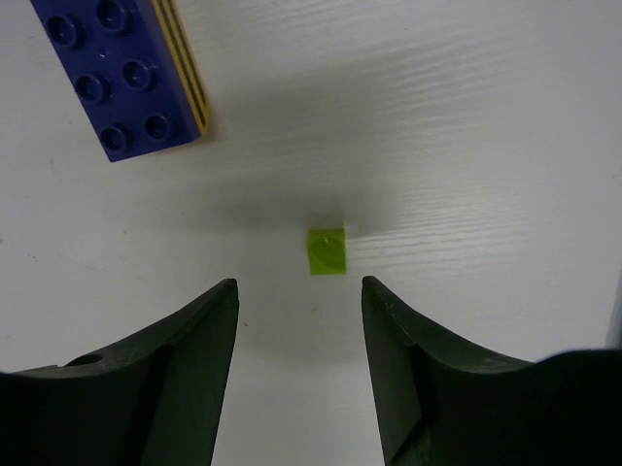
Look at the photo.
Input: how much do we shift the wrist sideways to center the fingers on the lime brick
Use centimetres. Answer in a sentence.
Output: It comes to 1.1 cm right.
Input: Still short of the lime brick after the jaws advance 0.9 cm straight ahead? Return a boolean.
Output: true
